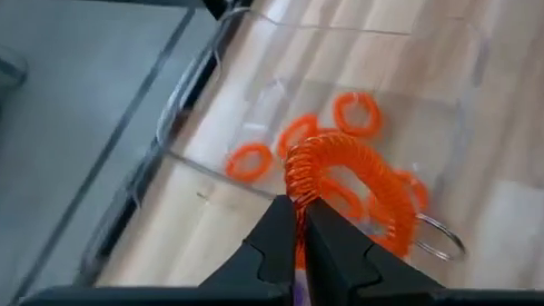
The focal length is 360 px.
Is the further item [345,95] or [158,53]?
[158,53]

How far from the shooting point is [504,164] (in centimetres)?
31.9

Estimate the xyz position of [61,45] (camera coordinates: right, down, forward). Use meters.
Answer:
(-1.630, -0.836, 2.768)

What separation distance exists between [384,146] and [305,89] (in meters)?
0.129

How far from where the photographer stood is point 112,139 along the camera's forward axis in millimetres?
2012

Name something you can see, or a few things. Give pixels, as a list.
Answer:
- orange spring keychain (355,181)

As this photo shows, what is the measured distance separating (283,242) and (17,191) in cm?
263.8

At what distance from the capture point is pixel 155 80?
2087 millimetres

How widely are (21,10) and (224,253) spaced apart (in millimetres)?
4050

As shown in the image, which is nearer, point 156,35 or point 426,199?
point 426,199

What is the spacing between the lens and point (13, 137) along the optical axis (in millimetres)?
2469

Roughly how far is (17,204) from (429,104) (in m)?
2.464

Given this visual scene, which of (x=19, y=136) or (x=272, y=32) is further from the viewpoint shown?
(x=19, y=136)

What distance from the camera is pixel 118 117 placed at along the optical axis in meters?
2.077

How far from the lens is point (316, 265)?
0.084 m

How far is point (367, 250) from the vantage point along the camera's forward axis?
7.3 cm

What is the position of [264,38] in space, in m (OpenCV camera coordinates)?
(-0.011, -0.167, 0.525)

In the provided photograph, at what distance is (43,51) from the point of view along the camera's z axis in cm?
284.2
